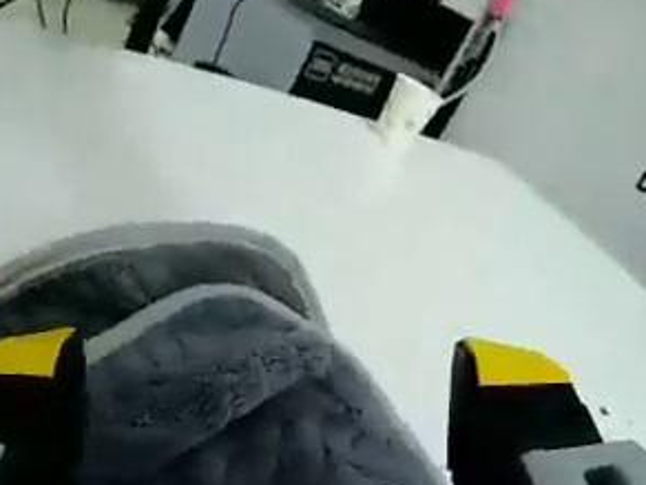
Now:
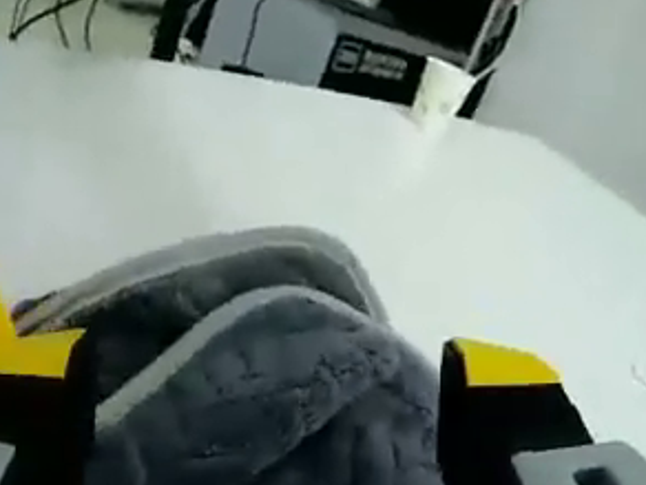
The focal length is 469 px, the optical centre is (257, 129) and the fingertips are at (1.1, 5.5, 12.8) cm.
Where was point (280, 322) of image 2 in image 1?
[220, 316]
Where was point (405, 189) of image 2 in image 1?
[367, 203]
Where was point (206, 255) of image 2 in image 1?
[152, 241]
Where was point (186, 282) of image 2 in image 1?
[130, 263]
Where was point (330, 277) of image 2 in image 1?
[272, 279]
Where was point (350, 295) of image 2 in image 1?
[291, 298]
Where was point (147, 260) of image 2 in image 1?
[94, 237]
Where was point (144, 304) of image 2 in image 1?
[90, 280]
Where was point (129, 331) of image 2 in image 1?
[75, 304]
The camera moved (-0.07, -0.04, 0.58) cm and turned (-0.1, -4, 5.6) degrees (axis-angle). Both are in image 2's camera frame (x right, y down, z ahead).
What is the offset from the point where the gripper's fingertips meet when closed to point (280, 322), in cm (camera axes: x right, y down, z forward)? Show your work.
Same point in image 1: (220, 316)
Lens distortion: small
Corrected for the turn = (220, 316) rotated by (0.1, 4, -5.6) degrees = (271, 316)
Parallax in x = 271 - 280 = -9 px, too small to triangulate
Depth by eye: about 13.9 cm
Right of the camera: about 0.7 cm
Down from the camera: about 6.1 cm
Offset = (right, down, depth) - fingertips = (0.7, 6.1, 13.9) - (1.1, 5.5, 12.8) = (-0.4, 0.6, 1.1) cm
Would closing now pinch that exact spot? maybe
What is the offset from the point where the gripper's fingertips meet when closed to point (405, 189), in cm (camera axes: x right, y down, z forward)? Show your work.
Same point in image 1: (367, 203)
Lens distortion: small
Corrected for the turn = (367, 203) rotated by (0.1, 4, -5.6) degrees = (409, 191)
Parallax in x = 409 - 405 = 4 px, too small to triangulate
Depth by eye: about 37.1 cm
Right of the camera: about 12.2 cm
Down from the camera: about 4.9 cm
Offset = (right, down, depth) - fingertips = (12.2, 4.9, 37.1) - (1.1, 5.5, 12.8) = (11.1, -0.6, 24.3) cm
Would closing now pinch that exact spot? no
